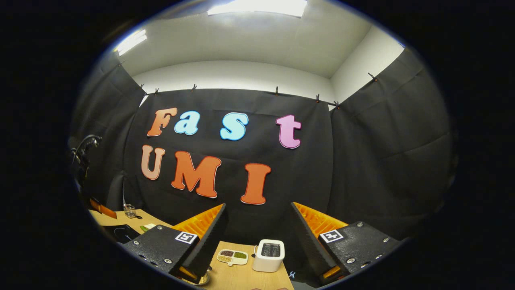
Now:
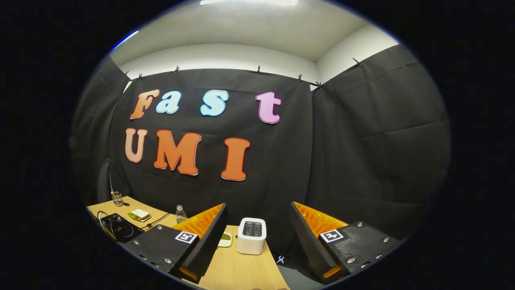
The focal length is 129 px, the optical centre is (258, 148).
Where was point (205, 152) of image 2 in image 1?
[225, 176]
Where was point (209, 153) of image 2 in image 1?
[229, 177]
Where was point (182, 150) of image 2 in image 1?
[201, 172]
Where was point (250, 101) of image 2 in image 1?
[270, 125]
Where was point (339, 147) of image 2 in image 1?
[359, 169]
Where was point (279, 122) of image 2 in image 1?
[299, 146]
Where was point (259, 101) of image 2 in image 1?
[279, 125]
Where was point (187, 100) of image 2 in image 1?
[206, 121]
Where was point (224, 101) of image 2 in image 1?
[244, 125]
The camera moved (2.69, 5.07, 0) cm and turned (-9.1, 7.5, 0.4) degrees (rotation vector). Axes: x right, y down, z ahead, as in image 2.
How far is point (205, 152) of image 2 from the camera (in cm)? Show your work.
Match in image 1: (225, 176)
Lens distortion: too large to triangulate
Estimated depth ≈ 77.5 cm
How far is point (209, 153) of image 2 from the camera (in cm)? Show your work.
Match in image 1: (229, 177)
Lens distortion: too large to triangulate
Estimated depth ≈ 78.0 cm
